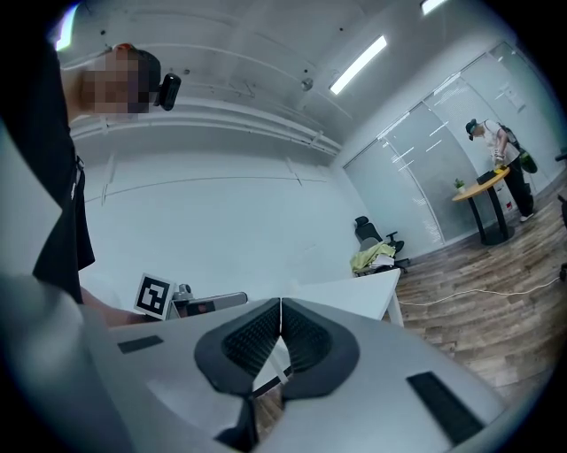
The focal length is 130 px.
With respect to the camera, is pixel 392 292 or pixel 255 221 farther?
pixel 255 221

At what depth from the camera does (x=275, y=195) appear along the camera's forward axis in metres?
1.616

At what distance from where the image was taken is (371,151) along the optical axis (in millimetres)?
2002

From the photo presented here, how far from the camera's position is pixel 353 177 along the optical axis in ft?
7.882

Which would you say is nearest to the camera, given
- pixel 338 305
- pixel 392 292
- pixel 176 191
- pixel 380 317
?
pixel 380 317

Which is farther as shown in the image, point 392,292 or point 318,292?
point 318,292

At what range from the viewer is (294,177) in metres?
1.963

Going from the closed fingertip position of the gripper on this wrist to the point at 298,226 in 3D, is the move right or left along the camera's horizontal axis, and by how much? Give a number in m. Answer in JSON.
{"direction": "right", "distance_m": 0.177}

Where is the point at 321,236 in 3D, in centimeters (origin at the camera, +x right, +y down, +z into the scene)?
(49.0, 11.5, 172.4)

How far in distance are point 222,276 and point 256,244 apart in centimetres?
41.7

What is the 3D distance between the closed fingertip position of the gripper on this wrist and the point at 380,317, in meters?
0.450

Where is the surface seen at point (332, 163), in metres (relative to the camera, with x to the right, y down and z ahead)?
(1.060, -1.413, 2.657)

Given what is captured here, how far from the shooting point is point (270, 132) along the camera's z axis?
1590 millimetres

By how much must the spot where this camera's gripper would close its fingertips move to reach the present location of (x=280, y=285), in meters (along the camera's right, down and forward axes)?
(-0.026, 0.485, 1.090)

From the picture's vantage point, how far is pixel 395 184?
183.1cm

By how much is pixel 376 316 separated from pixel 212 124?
195.5 cm

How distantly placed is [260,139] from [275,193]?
1143 mm

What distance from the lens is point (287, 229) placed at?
149.9 cm

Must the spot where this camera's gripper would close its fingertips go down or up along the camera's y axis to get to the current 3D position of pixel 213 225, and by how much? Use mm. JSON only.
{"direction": "up", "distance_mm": 78}

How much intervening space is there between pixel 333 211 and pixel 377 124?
1.865 metres

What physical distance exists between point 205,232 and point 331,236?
1.558m

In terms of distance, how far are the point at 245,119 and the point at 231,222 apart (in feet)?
4.067

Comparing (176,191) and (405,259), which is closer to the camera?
(176,191)

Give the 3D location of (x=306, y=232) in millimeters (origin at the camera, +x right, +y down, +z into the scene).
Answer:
(283, 53, 1627)

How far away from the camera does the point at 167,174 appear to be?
105.0 centimetres

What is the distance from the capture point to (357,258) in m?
1.799

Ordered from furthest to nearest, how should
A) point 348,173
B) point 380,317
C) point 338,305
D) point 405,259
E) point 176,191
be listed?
point 348,173 > point 405,259 > point 176,191 > point 338,305 > point 380,317
